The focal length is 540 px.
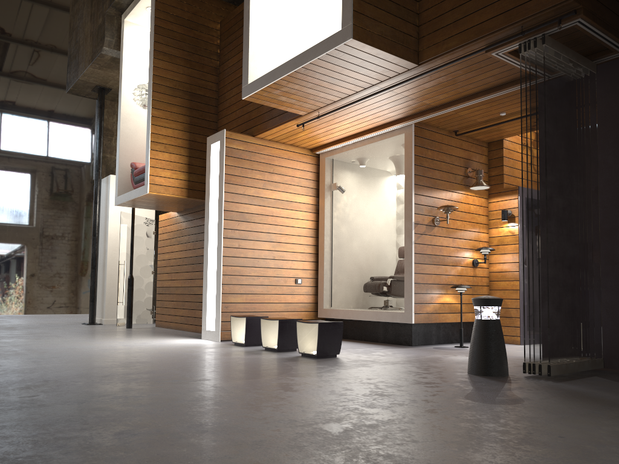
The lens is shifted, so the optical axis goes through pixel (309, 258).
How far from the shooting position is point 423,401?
3481 mm

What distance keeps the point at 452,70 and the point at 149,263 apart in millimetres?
8182

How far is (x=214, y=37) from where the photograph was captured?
912 cm

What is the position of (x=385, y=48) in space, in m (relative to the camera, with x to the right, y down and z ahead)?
(0.74, -2.07, 5.25)

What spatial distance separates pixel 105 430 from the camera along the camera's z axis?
2641mm

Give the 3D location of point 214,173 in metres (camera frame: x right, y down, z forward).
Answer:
(-1.42, -1.27, 8.01)

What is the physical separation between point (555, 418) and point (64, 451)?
255cm

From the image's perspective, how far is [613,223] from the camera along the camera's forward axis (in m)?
5.27

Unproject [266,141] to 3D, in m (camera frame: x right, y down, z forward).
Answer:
(-0.67, -1.80, 8.25)

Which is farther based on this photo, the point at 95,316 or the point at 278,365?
the point at 95,316

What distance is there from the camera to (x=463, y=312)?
774 cm

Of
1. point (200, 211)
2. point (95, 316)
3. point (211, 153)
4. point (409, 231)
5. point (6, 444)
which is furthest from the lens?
point (95, 316)

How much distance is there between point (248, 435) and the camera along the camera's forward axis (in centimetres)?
259

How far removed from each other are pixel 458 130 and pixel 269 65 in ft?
9.46

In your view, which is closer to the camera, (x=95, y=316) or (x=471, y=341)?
(x=471, y=341)

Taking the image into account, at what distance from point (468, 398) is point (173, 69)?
7206 millimetres

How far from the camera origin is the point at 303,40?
6996 mm

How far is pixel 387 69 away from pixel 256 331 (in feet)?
11.7

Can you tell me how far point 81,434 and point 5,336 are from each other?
6.41 m

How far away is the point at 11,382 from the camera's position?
4008 millimetres

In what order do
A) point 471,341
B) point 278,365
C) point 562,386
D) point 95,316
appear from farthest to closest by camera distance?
point 95,316 → point 278,365 → point 471,341 → point 562,386

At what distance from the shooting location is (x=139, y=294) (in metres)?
11.4

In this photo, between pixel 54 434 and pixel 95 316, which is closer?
pixel 54 434
